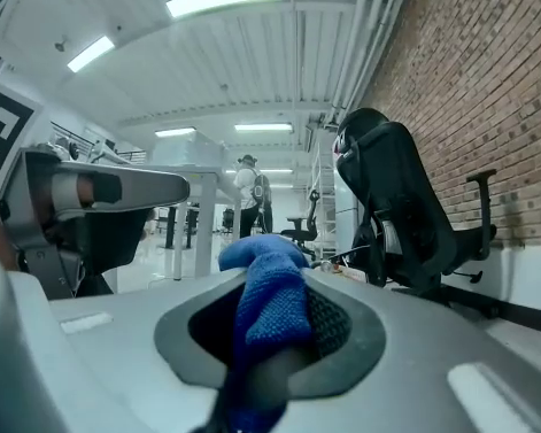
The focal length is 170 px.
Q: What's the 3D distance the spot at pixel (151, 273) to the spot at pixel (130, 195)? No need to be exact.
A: 167 centimetres
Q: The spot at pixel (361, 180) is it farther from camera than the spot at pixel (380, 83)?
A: nope
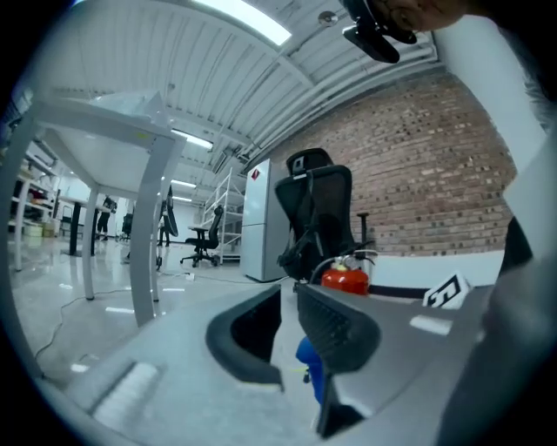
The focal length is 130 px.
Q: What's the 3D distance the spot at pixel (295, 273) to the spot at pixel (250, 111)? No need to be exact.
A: 277 centimetres
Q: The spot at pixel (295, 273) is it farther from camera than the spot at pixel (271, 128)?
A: nope
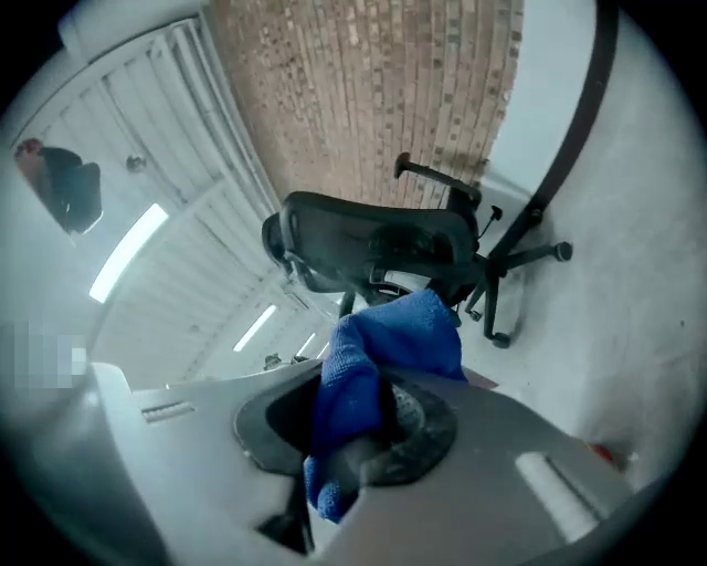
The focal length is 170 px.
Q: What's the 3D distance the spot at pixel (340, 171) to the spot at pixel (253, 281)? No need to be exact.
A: 248 centimetres
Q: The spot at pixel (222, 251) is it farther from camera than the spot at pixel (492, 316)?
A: yep
